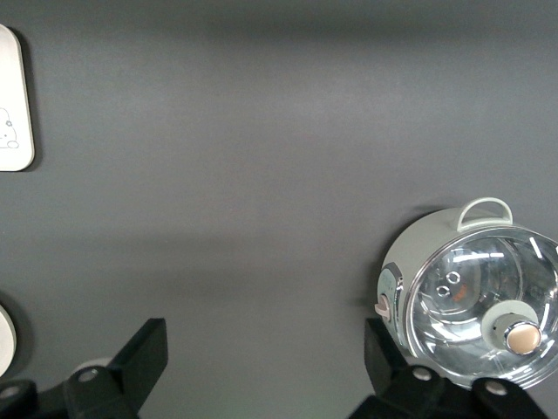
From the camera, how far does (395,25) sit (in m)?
0.510

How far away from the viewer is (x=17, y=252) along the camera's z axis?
580 mm

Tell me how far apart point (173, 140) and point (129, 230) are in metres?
0.173

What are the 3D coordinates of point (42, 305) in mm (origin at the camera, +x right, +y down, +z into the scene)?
(-428, 169, 598)

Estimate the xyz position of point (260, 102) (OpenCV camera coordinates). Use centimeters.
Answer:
(-3.3, -17.1, 53.2)

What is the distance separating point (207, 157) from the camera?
54.8 centimetres

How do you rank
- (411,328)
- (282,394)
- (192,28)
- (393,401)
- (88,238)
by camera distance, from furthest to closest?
1. (282,394)
2. (88,238)
3. (192,28)
4. (411,328)
5. (393,401)

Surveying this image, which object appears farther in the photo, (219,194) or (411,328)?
(219,194)

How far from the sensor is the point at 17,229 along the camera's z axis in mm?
573

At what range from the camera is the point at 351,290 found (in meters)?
0.590

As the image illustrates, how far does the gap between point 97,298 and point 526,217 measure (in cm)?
75.5

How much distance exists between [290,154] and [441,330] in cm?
35.8

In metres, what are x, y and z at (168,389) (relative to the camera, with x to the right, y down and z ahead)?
(-0.211, 0.336, 0.629)

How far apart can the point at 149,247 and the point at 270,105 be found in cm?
31.4

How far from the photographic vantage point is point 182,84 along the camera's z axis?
527mm

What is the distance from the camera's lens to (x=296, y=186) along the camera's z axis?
55.6 centimetres

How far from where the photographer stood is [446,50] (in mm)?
515

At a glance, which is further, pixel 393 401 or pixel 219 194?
pixel 219 194

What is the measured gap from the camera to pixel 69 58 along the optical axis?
20.54 inches

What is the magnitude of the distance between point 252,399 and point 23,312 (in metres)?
0.446

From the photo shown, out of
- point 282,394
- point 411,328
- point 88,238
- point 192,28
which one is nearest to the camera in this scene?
point 411,328

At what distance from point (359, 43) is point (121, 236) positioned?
0.498 m

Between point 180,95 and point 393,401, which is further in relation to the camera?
point 180,95
